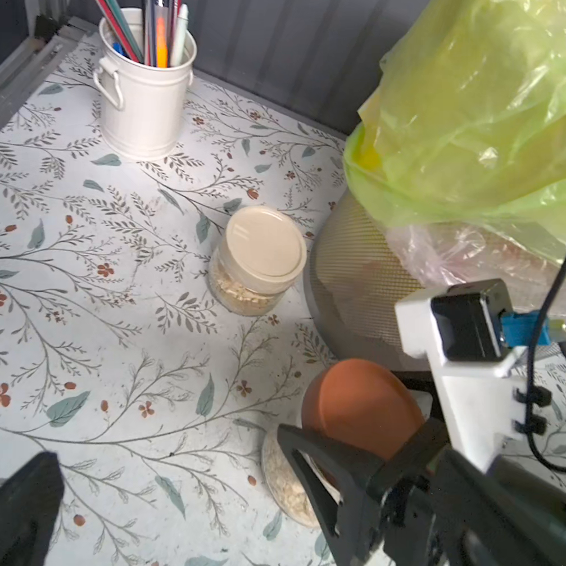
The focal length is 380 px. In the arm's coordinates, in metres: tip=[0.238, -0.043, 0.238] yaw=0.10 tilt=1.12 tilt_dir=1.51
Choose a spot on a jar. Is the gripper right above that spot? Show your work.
Jar: pixel (258, 257)
Where the gripper would land: (148, 519)
Gap right in the picture ~ 0.061 m
Gap up in the picture ~ 0.177 m
Picture right, in the arm's axes = (cos(yaw), sin(yaw)) = (cos(0.10), sin(0.10)) = (0.995, 0.100)
Picture up, in the arm's axes = (-sin(yaw), cos(yaw)) = (-0.100, 0.995)
Move = gap right * picture right + gap up * picture up = 0.061 * (0.995, 0.100) + 0.177 * (-0.100, 0.995) = (0.043, 0.182) m
Goal = tip + move = (0.238, -0.043) + (0.043, 0.182) = (0.281, 0.139) m
Distance to move = sqrt(0.043**2 + 0.182**2) = 0.187 m
Lined up (within 0.02 m)? 0.187 >= 0.02, so no
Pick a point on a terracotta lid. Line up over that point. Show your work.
Terracotta lid: pixel (360, 407)
Where the gripper would land: (148, 519)
Gap right in the picture ~ 0.114 m
Gap up in the picture ~ 0.053 m
Picture right, in the arm's axes = (cos(yaw), sin(yaw)) = (cos(0.10), sin(0.10)) = (0.995, 0.100)
Picture up, in the arm's axes = (-sin(yaw), cos(yaw)) = (-0.100, 0.995)
Move = gap right * picture right + gap up * picture up = 0.114 * (0.995, 0.100) + 0.053 * (-0.100, 0.995) = (0.108, 0.064) m
Goal = tip + move = (0.238, -0.043) + (0.108, 0.064) = (0.346, 0.021) m
Distance to move = sqrt(0.108**2 + 0.064**2) = 0.126 m
Lined up already (within 0.02 m)? 0.126 >= 0.02, so no
